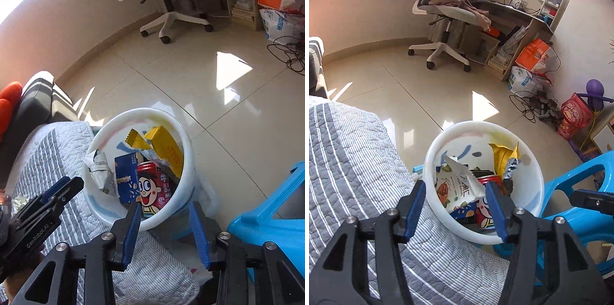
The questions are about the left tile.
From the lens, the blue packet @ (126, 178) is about 29.5cm away.
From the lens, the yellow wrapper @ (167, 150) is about 23.1cm away.
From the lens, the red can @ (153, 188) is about 23.6cm away.
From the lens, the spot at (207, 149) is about 50.9cm away.
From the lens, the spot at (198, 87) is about 62.9cm away.
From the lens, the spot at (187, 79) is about 67.1cm away.
